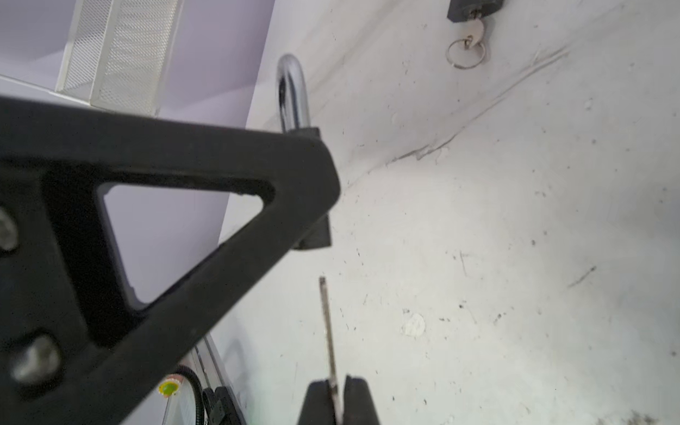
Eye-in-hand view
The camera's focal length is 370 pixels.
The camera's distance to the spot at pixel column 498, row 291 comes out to 6.9 inches.
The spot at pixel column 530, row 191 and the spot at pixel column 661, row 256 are 2.0 inches apart.
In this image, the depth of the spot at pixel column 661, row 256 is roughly 5.0 inches.
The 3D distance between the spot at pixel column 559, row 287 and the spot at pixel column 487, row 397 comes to 2.3 inches.
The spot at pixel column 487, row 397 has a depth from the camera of 6.8 inches.
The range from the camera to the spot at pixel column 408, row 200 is 9.1 inches.
